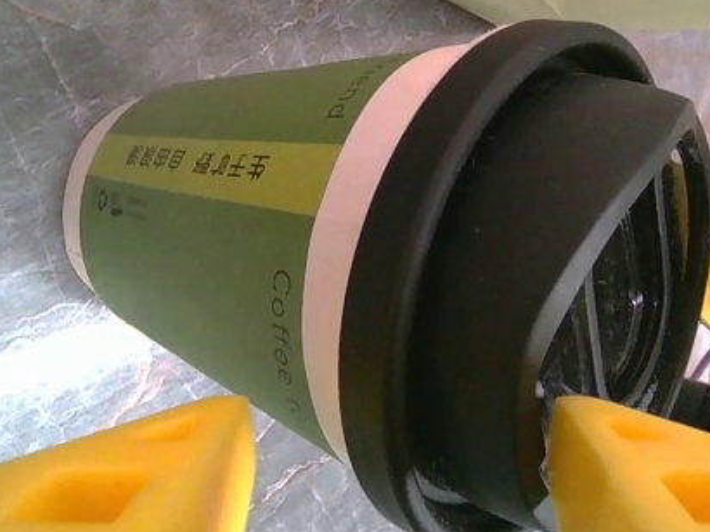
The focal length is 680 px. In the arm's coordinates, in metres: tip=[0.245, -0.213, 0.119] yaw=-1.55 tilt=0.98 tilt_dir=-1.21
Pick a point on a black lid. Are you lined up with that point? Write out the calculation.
Black lid: pixel (535, 241)
Going straight down, the gripper lands at: (400, 427)
Error right in the picture ~ 0.006 m
Error up in the picture ~ 0.028 m
Picture right, in the arm's axes = (cos(yaw), sin(yaw)) = (cos(-1.55), sin(-1.55)) = (0.021, -1.000)
Picture up, in the arm's axes = (-sin(yaw), cos(yaw)) = (1.000, 0.021)
Move = error right * picture right + error up * picture up = 0.006 * (0.021, -1.000) + 0.028 * (1.000, 0.021) = (0.028, -0.005) m
Goal = tip + move = (0.245, -0.213) + (0.028, -0.005) = (0.273, -0.218) m
Distance to move = sqrt(0.028**2 + (-0.005)**2) = 0.028 m
Lined up (within 0.02 m)? 0.028 >= 0.02, so no
